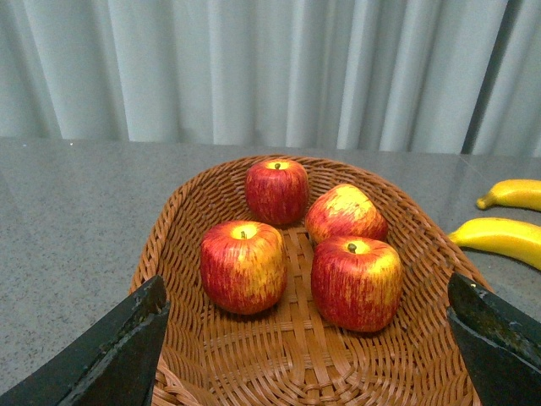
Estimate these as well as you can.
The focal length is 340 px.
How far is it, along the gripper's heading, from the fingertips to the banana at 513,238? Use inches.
8.3 in

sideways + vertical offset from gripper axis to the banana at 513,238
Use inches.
9.7 in right; 5.4 in down

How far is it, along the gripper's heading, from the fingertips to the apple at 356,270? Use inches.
3.8 in

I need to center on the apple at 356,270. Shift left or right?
Right

